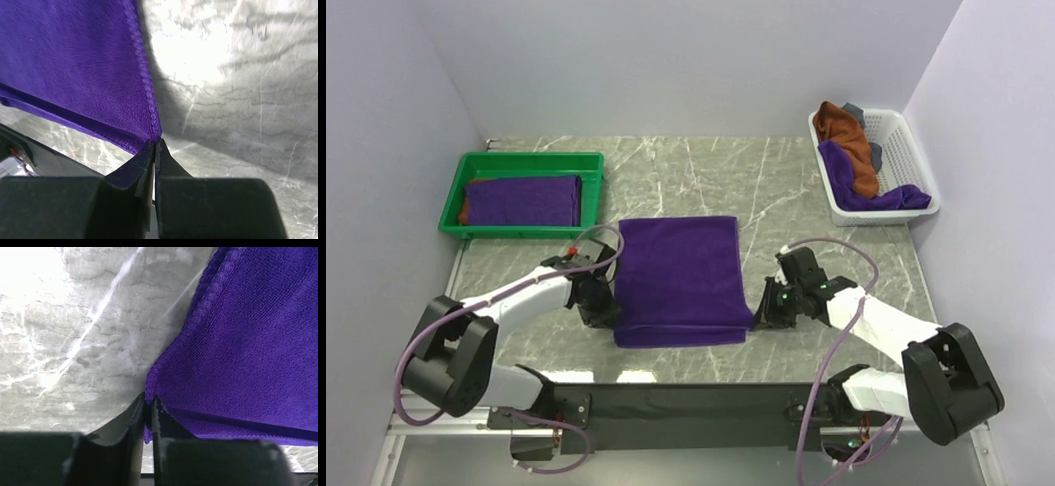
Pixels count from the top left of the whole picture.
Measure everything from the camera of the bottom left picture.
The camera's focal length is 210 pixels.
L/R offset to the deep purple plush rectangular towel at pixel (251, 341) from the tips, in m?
In the left-right direction, the deep purple plush rectangular towel at pixel (251, 341) is displaced from the claw by 0.066 meters to the right.
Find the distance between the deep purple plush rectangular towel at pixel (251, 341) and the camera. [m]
Judging by eye, the deep purple plush rectangular towel at pixel (251, 341) is 0.128 meters from the camera.
